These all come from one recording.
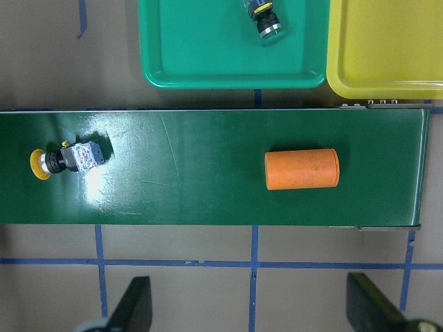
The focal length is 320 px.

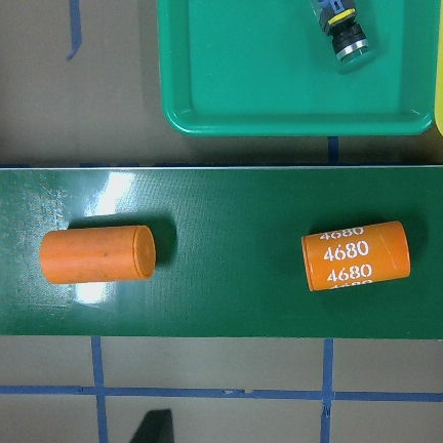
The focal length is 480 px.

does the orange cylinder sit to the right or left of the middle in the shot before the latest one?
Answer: Right.
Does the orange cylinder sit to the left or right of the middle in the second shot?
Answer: Right.
